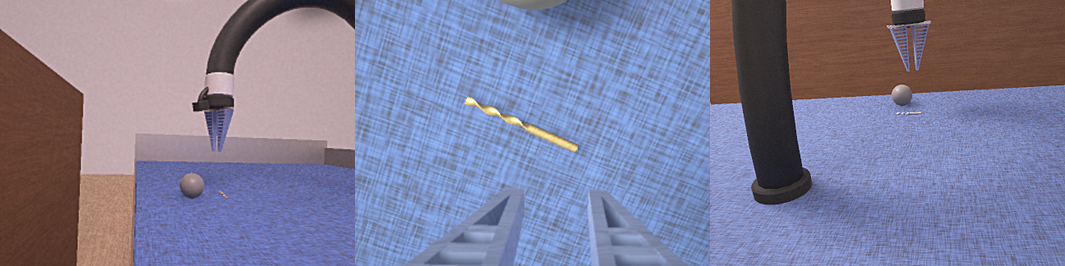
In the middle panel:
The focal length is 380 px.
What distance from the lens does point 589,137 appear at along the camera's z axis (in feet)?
0.691

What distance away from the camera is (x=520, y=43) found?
19.9 centimetres

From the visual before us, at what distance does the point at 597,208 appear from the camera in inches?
3.58

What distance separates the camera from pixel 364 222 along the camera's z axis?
23.8 centimetres

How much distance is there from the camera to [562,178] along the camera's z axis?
21.9 cm

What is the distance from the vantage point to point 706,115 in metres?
0.201

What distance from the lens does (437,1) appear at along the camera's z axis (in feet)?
0.645

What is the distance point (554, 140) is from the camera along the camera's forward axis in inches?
8.17

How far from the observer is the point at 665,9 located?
187mm
